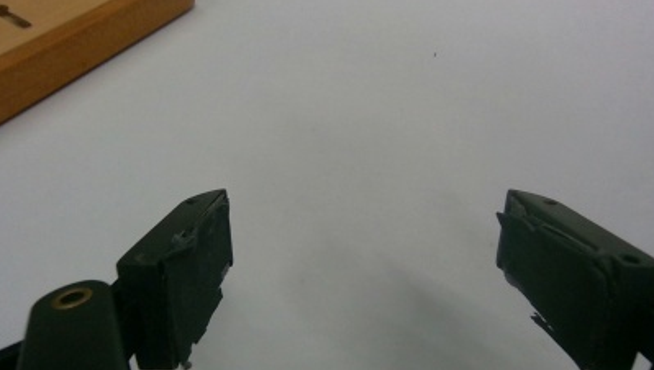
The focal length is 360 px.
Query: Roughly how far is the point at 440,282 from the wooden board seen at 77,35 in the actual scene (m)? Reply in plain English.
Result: That's roughly 0.198 meters.
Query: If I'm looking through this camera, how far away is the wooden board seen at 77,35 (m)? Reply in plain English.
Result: 0.172 meters, roughly.
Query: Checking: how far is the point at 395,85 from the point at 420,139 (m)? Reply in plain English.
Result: That's roughly 0.038 meters.
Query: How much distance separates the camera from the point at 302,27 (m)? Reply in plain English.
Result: Roughly 0.214 meters.
